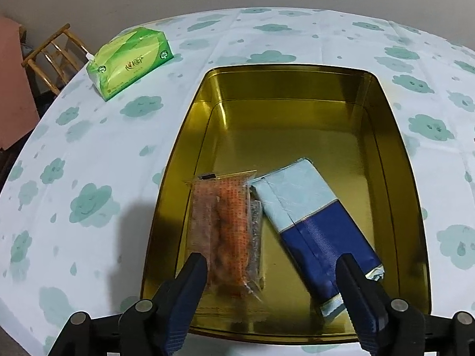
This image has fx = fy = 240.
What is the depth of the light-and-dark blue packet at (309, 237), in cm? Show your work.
True size ≈ 5.3 cm
Opposite edges: (287, 251), (349, 215)
Apparent size = √((349 − 287)² + (251 − 215)²) = 72 px
Depth = focal length × true size ÷ apparent size = 240 × 5.3 ÷ 72 = 17.7 cm
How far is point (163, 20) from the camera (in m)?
0.468
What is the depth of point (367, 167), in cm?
21.9
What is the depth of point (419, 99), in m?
0.267
